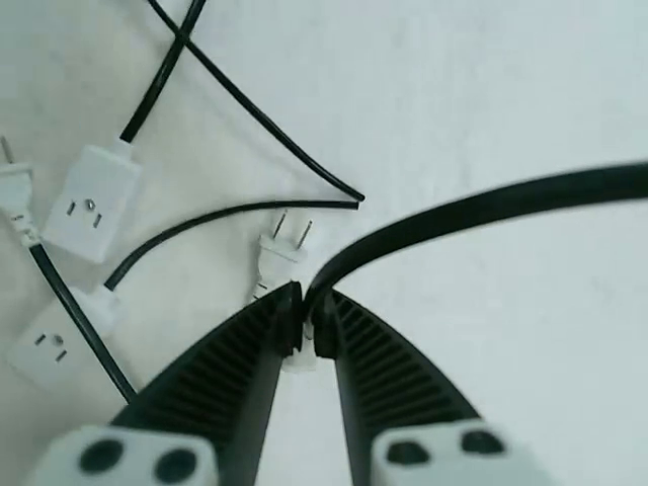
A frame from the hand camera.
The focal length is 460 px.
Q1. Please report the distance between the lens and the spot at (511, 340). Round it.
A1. 24 cm.

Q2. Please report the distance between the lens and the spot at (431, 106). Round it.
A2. 22 cm.

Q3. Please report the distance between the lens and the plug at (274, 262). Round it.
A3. 22 cm.

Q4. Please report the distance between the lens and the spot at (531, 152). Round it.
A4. 22 cm.

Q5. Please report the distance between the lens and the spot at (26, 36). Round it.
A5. 20 cm.

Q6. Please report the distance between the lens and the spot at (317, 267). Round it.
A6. 23 cm.

